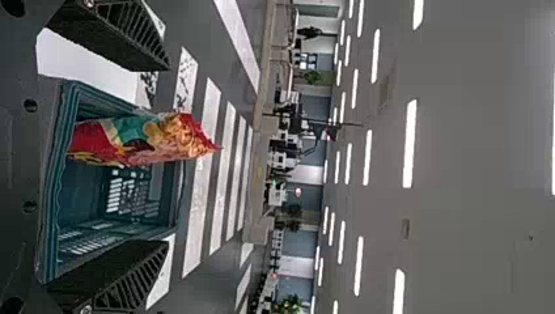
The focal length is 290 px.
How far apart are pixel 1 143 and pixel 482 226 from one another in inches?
116.12

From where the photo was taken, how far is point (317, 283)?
521.99 inches

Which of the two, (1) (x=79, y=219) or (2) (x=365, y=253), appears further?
(2) (x=365, y=253)

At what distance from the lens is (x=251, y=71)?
5628 mm

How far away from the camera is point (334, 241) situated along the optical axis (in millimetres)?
9988

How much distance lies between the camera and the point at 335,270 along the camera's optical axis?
896.8cm

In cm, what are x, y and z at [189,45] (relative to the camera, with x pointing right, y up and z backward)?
(-82.3, 103.0, -262.8)

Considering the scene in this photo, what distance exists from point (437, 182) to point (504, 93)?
123.2 centimetres

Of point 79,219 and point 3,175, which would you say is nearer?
point 3,175

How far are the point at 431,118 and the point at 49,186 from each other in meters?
3.945

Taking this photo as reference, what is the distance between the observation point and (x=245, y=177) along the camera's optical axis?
6101 mm

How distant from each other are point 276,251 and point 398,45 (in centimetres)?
1256.5

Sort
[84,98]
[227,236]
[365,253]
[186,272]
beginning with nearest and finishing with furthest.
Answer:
[84,98] < [186,272] < [227,236] < [365,253]

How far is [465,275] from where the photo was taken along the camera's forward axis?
2509 mm

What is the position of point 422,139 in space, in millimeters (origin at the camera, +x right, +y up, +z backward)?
(1905, 216, -3729)

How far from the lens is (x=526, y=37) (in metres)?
2.090

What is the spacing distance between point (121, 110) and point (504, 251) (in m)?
2.672

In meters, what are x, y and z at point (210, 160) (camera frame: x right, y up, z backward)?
(-0.858, -0.059, -3.611)

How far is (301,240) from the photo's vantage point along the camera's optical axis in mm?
15763

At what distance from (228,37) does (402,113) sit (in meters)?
2.941

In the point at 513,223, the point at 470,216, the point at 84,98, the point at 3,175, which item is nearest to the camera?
the point at 3,175

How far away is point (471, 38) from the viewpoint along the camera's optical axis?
280.7 centimetres
